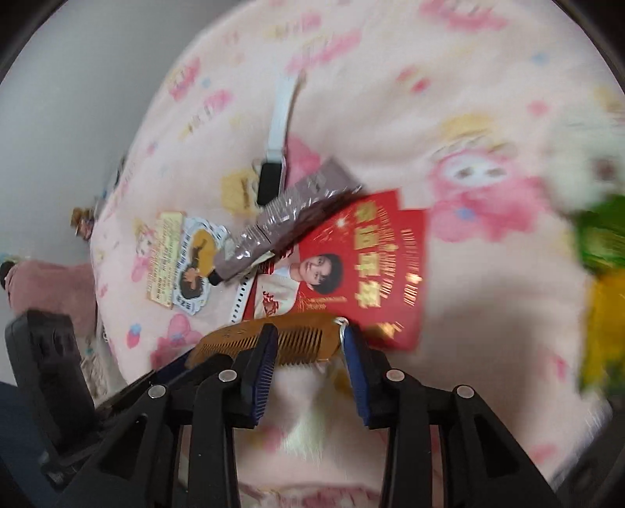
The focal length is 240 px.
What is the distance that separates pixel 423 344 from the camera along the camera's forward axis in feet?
0.390

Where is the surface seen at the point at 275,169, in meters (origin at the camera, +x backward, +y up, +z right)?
(-0.183, 0.079, -0.027)

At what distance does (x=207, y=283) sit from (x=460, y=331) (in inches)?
8.02

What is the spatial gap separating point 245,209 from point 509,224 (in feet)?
0.647

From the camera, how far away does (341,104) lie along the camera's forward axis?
156mm

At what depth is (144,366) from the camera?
19.1 centimetres

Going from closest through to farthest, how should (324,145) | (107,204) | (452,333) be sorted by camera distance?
(452,333) → (324,145) → (107,204)

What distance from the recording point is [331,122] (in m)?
0.162

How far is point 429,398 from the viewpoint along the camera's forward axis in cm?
6.6

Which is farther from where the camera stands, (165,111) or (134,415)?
(165,111)

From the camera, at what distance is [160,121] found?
1.010 ft

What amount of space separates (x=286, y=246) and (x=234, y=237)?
4.2cm

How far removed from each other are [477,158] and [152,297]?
0.325 m

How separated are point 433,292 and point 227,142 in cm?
21.1

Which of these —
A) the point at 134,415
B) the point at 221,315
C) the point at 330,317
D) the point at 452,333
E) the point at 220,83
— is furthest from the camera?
the point at 220,83

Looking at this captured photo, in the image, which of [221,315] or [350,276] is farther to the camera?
[221,315]

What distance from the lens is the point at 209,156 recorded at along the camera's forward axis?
8.18 inches

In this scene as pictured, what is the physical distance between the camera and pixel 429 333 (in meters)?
0.118

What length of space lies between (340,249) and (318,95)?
0.425 feet

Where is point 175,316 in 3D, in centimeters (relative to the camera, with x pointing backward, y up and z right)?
(-21.3, -5.0, -13.5)

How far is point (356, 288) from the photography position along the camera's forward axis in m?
0.147

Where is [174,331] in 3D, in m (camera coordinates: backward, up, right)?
(-0.205, -0.063, -0.133)

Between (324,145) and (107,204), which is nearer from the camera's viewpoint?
(324,145)
